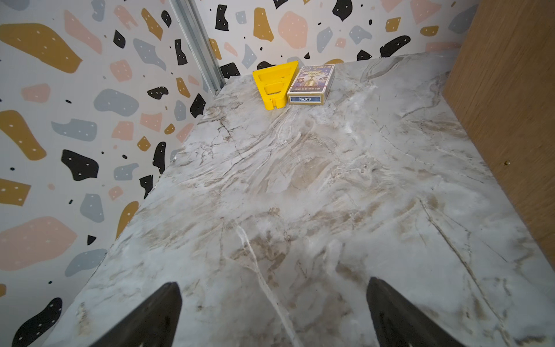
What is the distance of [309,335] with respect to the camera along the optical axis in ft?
0.463

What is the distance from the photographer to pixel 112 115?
0.289 m

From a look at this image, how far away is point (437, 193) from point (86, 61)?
17.22 inches

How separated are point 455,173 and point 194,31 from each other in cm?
48.5

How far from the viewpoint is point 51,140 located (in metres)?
0.234

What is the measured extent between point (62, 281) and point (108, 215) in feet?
0.280

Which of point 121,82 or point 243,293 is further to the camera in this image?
point 121,82

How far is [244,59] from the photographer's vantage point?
0.436 m

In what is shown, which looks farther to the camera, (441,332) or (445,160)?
(445,160)

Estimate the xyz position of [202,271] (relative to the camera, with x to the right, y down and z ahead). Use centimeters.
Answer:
(-7.0, 8.2, 18.8)

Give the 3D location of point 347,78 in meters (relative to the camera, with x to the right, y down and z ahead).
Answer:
(0.128, -0.166, 0.340)

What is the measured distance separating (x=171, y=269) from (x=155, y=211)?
0.285ft

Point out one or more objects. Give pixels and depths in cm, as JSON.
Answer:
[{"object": "card box", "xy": [312, 84], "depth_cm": 31.8}]

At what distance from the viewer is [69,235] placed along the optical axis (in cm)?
25.3

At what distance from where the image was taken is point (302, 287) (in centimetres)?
16.1

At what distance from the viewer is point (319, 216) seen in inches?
7.71

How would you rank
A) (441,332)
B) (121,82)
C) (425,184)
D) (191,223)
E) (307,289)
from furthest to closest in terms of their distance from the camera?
(121,82) → (191,223) → (425,184) → (307,289) → (441,332)

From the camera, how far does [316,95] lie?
0.303 meters
